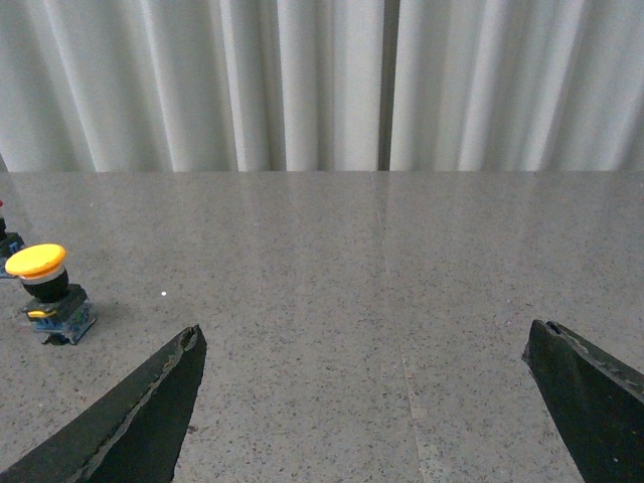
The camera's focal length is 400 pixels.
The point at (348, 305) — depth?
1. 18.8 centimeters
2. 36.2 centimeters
2

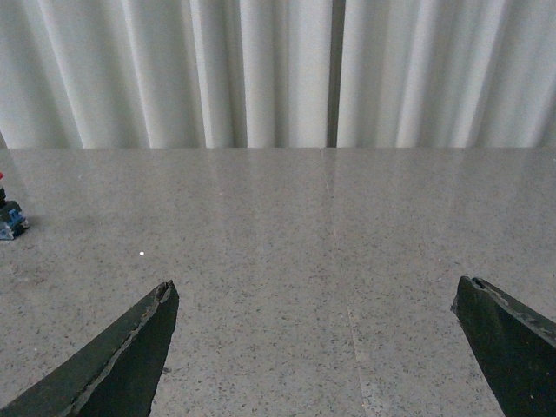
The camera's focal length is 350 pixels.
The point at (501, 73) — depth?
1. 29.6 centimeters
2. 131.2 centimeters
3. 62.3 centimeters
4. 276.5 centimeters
3

